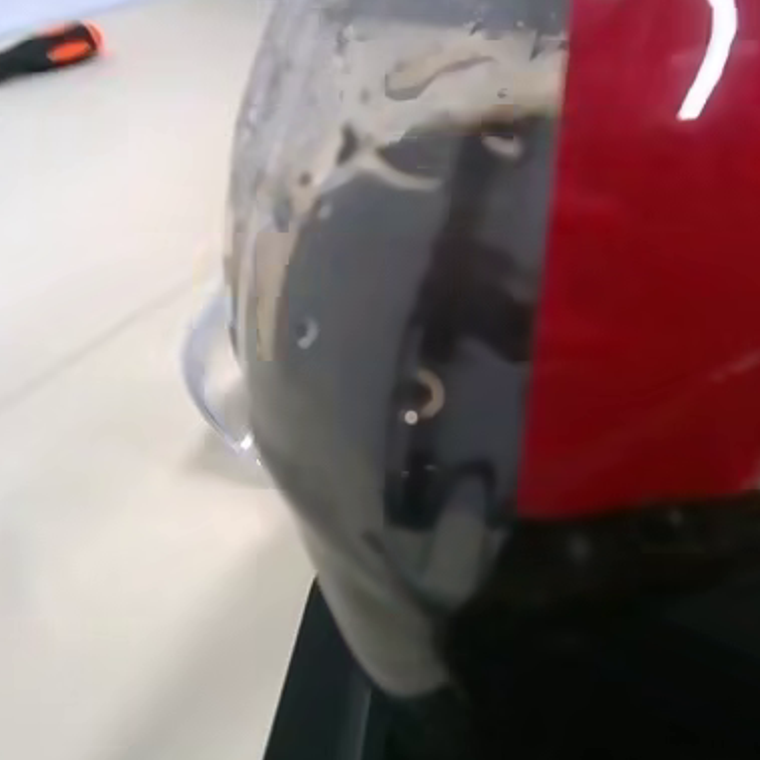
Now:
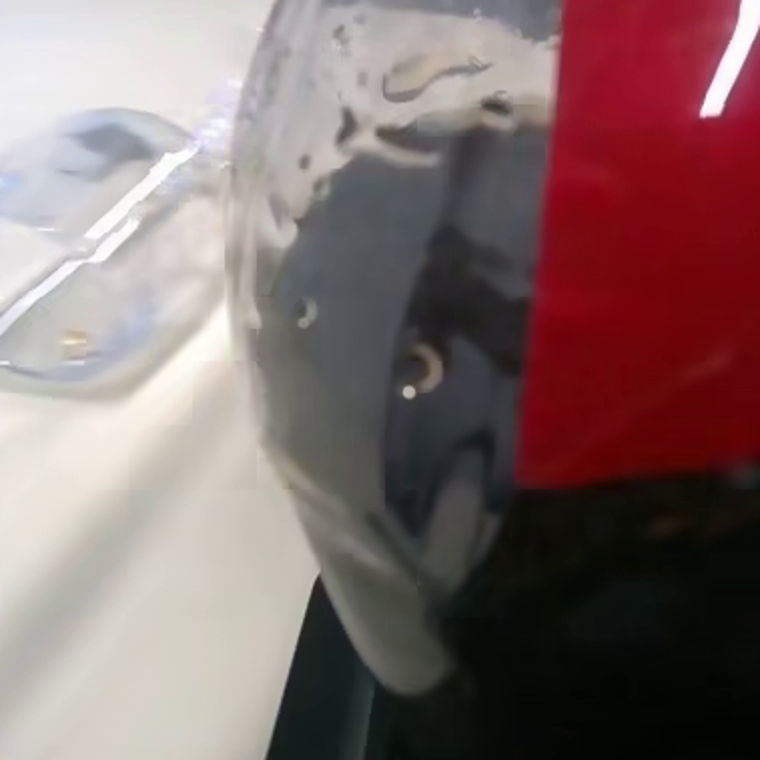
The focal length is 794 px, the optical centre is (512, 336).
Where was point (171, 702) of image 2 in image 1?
out of view
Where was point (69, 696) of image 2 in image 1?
out of view
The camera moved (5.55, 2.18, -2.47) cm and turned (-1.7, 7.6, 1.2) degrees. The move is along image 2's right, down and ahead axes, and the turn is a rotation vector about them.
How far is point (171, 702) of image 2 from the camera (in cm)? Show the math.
Match in image 1: out of view, so can't triangulate
Estimated depth: about 17.2 cm
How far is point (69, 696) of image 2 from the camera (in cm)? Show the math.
Match in image 1: out of view, so can't triangulate
Estimated depth: about 17.2 cm
